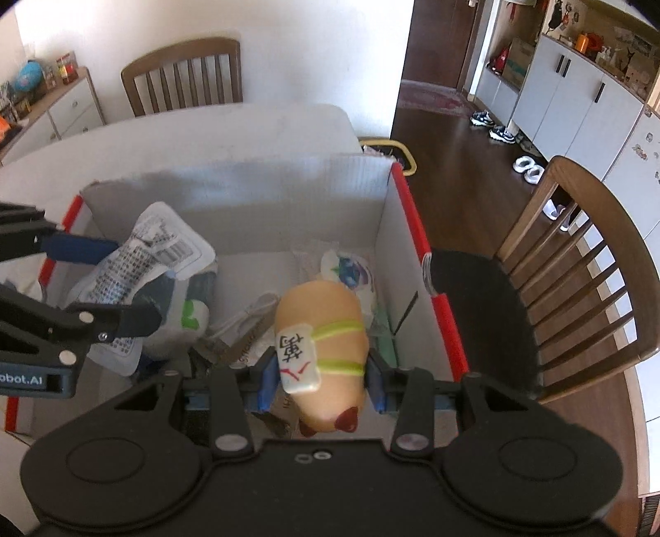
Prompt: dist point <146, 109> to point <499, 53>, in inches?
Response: 103.8

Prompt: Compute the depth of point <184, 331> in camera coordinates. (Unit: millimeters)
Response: 192

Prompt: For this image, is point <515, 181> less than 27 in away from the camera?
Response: nope

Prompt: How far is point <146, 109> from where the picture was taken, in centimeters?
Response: 90.5

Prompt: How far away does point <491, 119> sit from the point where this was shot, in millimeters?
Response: 2001

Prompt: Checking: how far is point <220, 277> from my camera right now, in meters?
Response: 0.285

